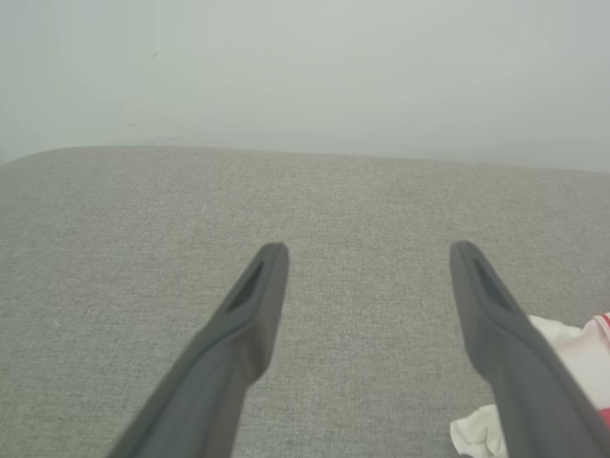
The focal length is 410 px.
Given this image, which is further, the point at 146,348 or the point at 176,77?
the point at 176,77

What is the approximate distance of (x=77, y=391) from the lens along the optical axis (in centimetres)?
23.6

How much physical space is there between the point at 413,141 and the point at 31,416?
55.6 centimetres

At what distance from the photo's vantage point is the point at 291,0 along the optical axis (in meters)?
0.55

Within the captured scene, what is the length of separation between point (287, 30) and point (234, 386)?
577 millimetres

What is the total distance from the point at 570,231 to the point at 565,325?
0.13 metres

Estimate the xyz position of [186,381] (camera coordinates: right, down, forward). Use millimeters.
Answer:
(-19, 25, 71)

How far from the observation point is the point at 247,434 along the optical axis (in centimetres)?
21.0

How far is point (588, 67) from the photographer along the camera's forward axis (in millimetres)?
520

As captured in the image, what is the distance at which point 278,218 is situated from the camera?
0.35 m

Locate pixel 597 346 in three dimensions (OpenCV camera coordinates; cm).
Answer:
(16.9, 6.9, 21.2)

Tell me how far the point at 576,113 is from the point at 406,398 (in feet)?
1.85

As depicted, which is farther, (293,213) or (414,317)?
(293,213)

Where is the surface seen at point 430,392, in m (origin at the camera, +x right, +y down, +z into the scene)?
(0.067, 0.089, 0.215)

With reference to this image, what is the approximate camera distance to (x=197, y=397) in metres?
0.07

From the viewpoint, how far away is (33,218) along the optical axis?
0.37 m

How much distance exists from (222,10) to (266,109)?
142mm

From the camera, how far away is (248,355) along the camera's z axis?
8.2 centimetres

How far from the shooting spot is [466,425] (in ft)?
0.65

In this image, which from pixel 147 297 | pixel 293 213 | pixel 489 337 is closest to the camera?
pixel 489 337

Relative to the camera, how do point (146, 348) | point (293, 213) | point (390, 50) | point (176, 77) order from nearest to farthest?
point (146, 348), point (293, 213), point (390, 50), point (176, 77)

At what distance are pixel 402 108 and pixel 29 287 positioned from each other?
495 mm

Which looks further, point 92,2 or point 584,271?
point 92,2
